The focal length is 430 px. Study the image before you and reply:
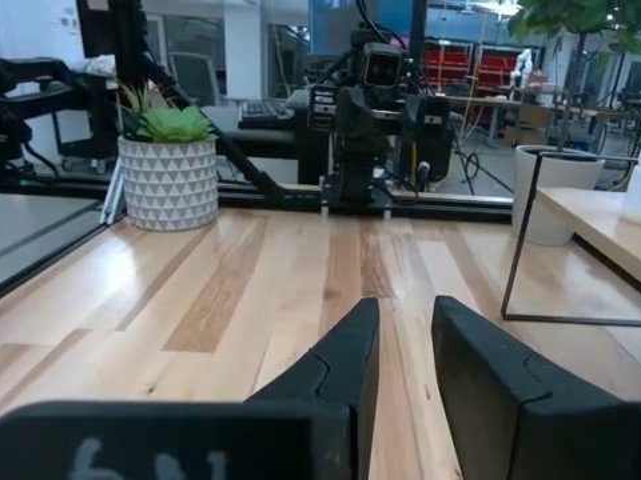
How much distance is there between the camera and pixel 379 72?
0.567 meters

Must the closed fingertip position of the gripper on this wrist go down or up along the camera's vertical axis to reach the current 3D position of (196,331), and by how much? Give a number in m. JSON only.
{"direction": "down", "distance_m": 0.072}

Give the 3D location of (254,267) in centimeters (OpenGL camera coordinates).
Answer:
(-8.6, -3.7, -59.4)

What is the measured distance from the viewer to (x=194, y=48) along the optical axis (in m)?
4.253

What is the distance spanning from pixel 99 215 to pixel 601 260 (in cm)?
83.5

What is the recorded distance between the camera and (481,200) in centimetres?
85.4

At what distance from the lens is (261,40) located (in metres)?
4.202

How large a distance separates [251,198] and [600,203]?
0.618 m

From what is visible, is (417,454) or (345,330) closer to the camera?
(345,330)

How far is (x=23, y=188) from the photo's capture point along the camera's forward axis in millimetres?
876

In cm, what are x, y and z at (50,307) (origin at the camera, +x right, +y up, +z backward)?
(-28.2, -7.1, -48.4)

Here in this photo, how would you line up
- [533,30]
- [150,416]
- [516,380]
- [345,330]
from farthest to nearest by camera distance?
[533,30], [345,330], [516,380], [150,416]

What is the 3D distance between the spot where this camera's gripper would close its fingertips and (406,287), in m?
0.440

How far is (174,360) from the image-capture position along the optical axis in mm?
403

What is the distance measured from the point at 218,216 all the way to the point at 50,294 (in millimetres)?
325

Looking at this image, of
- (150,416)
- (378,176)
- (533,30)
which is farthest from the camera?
(378,176)

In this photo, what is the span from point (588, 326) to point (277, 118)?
44.99 inches

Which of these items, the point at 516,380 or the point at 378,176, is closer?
the point at 516,380

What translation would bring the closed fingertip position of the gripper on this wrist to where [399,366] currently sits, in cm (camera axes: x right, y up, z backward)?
(5.0, -9.4, -27.7)

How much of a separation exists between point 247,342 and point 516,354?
0.383 metres

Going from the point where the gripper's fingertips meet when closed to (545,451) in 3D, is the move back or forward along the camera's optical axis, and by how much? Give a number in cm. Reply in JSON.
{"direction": "back", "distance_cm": 5.4}

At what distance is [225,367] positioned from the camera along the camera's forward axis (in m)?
0.392

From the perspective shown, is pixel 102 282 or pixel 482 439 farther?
pixel 102 282

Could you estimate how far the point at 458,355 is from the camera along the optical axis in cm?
8.6

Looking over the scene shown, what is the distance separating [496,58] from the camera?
3.872 meters

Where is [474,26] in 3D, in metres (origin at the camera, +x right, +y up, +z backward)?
(1.416, 1.969, -3.866)

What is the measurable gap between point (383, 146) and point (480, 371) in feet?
2.239
